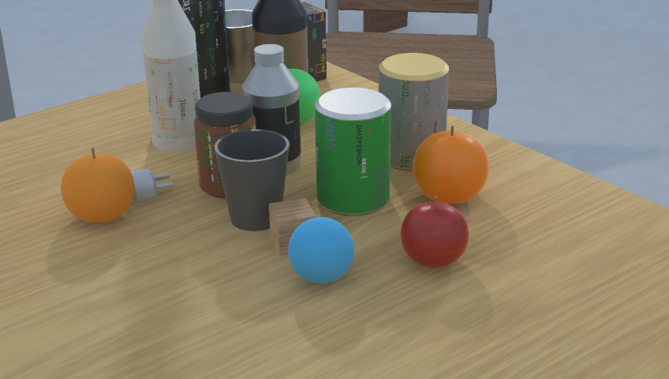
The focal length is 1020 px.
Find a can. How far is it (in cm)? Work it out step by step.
Position in the image: (353, 151)
Edges: (353, 88), (353, 215)
Apparent size = 215 - 88 = 127 px
Actual size: about 12.6 cm
Depth = focal length * actual size / apparent size = 1020 * 12.6 / 127 = 101.2 cm
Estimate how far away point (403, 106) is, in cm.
105.8
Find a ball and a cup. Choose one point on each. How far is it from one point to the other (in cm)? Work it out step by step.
Ball: pixel (321, 250), depth: about 86.9 cm
Cup: pixel (252, 176), depth: about 94.9 cm
Gap across the image: about 9.1 cm
Depth gap = 94.9 - 86.9 = 8.0 cm
Total distance = sqrt(gap across the image^2 + depth gap^2) = sqrt(9.1^2 + 8.0^2) = 12.1 cm
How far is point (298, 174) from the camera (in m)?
1.09
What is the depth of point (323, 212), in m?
1.02
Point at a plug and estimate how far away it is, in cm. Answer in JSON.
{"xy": [148, 184], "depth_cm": 103.3}
